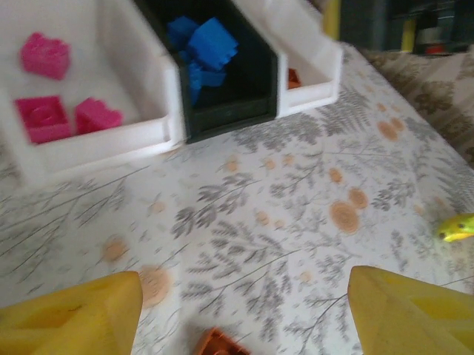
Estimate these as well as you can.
Is the claim 'the white tray at (122, 66) is not on the right side of the photo' correct? Yes
Which image half, left or right, should the arm drop a lid in so it is on the other side from the part of the white tray at (122, 66)? Right
